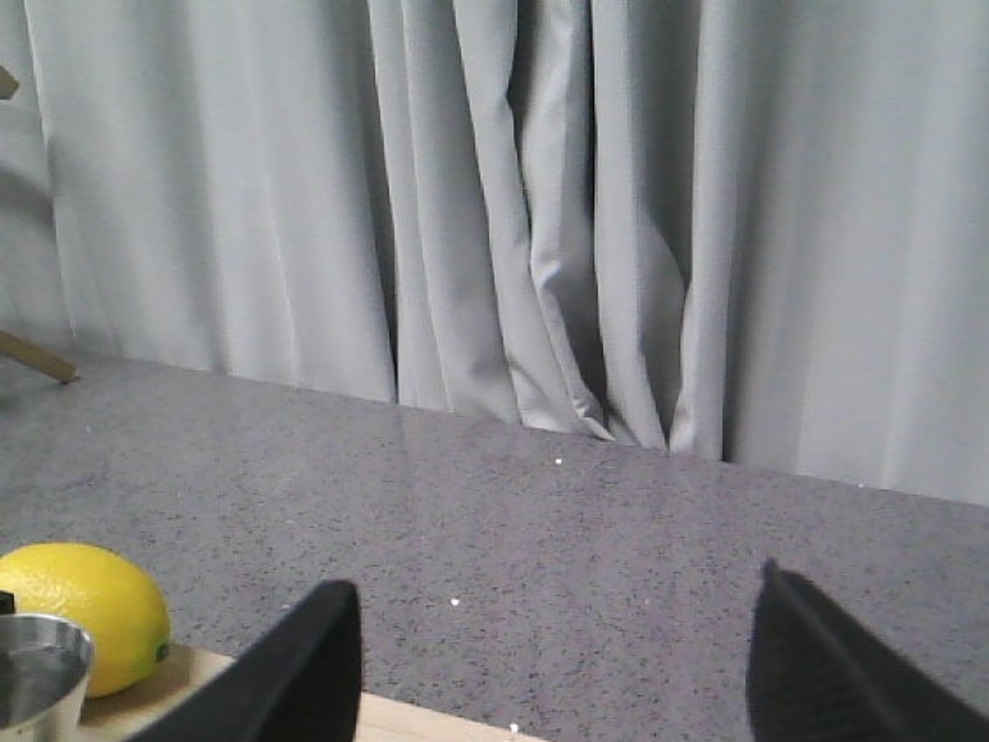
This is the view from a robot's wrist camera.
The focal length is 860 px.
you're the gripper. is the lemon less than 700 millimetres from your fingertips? Yes
